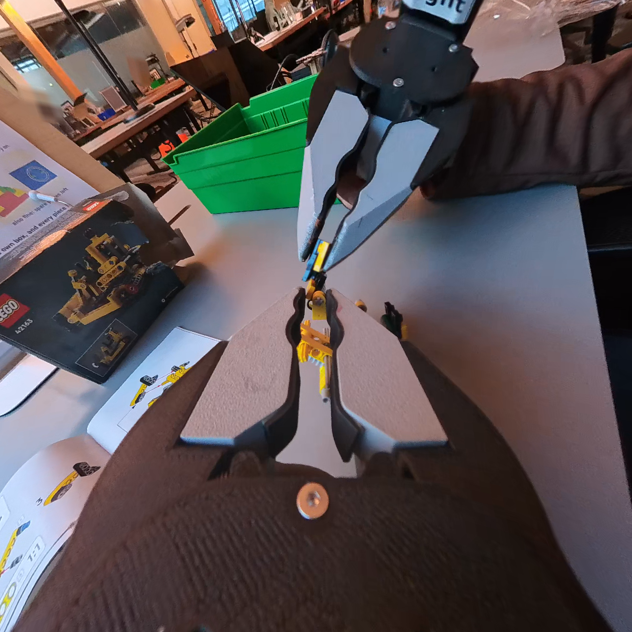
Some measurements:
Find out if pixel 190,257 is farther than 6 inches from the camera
yes
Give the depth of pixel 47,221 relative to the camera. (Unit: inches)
11.5 inches
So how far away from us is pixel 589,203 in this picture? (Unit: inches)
10.1 inches
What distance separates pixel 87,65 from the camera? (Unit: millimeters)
4599 millimeters
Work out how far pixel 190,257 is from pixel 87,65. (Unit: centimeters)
707.5 centimeters
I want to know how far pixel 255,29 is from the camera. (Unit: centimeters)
314.9 centimeters
